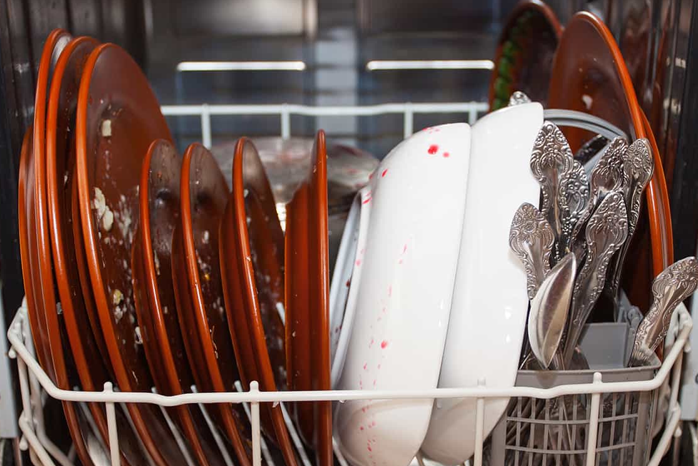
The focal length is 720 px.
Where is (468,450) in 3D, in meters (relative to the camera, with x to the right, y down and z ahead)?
(0.09, 0.16, 0.54)

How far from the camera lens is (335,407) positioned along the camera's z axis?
0.58 metres

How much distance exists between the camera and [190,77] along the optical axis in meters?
1.13

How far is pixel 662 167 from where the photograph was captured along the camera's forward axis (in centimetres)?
60

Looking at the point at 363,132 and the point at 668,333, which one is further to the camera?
the point at 363,132

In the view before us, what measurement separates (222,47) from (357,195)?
58cm

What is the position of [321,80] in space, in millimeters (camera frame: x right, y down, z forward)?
(-45, -248, 1172)

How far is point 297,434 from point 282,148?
494 millimetres

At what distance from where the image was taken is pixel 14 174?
0.57 m

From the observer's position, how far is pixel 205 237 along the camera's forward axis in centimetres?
67

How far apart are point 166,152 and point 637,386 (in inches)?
17.0

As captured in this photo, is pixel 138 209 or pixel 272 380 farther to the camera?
pixel 138 209

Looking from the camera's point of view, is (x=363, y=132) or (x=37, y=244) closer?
(x=37, y=244)

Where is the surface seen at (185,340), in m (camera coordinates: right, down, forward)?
(-0.13, 0.08, 0.57)

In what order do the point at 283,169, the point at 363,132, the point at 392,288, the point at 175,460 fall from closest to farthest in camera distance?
the point at 392,288
the point at 175,460
the point at 283,169
the point at 363,132

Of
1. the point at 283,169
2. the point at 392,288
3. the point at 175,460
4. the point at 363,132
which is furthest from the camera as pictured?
the point at 363,132

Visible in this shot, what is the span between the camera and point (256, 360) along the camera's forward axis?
21.0 inches

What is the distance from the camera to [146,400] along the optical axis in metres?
0.50

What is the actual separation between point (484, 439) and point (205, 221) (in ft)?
1.06

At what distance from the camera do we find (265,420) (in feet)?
2.00

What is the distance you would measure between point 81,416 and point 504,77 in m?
0.73

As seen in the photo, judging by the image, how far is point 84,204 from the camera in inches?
19.9

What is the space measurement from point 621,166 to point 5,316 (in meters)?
0.49
